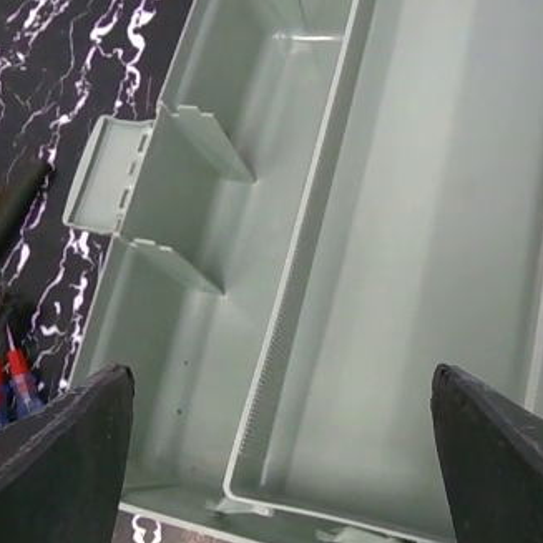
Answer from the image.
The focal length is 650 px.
How far forward until the jaws are level with the open toolbox at column 236, row 326?
=> Around 230 mm
Which way should I jog the tool to line it up with the open toolbox at column 236, row 326, left or right?
=> Left
